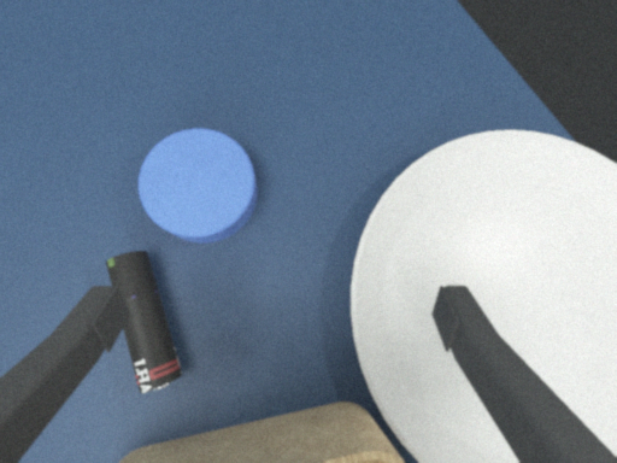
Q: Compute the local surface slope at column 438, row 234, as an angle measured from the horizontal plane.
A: approximately 0°
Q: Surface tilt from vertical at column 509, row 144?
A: approximately 51°
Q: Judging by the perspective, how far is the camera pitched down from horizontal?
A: approximately 78°
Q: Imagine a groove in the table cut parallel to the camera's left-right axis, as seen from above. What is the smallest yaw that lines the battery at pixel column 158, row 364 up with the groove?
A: approximately 70°
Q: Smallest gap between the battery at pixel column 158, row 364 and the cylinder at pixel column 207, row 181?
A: approximately 1.6 cm
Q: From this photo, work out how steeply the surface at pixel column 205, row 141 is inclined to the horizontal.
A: approximately 0°
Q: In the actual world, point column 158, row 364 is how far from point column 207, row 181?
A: approximately 9.7 cm
